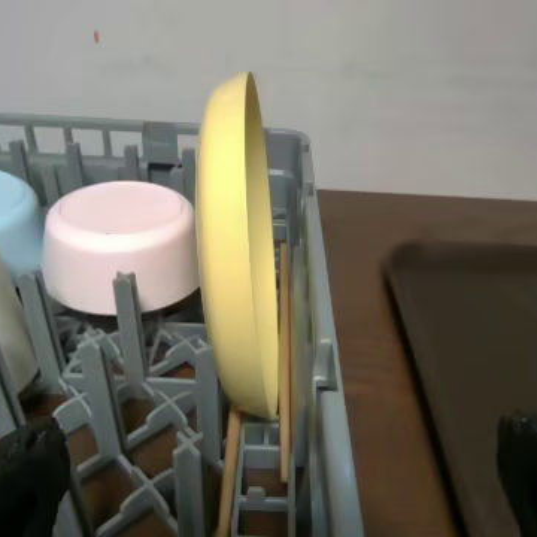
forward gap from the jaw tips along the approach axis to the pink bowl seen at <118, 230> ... 22 centimeters.
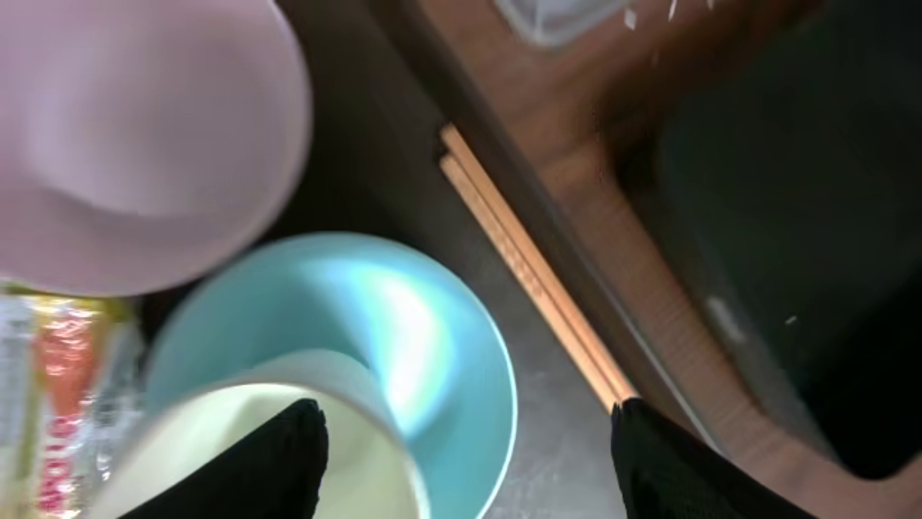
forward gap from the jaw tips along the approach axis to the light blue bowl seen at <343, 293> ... 8 centimeters.
